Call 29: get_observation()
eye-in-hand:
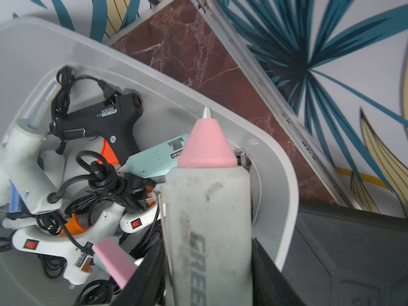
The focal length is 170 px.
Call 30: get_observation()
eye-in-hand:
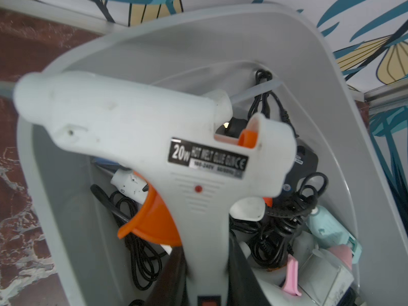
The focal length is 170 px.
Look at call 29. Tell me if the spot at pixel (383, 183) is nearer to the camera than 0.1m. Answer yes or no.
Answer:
no
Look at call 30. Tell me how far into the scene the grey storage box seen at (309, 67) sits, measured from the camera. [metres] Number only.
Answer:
0.228
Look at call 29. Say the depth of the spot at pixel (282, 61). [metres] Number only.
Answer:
0.278
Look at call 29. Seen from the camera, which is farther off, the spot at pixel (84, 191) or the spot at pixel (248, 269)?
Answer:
spot at pixel (84, 191)
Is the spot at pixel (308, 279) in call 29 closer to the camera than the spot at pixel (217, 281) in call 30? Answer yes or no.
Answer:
no
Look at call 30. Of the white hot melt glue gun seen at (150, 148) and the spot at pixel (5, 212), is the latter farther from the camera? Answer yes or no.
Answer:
yes
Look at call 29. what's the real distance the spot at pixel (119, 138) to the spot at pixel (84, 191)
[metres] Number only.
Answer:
0.115
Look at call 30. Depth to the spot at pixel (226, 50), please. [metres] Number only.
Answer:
0.225
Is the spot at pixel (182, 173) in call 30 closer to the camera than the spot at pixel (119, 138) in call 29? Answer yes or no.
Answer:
yes
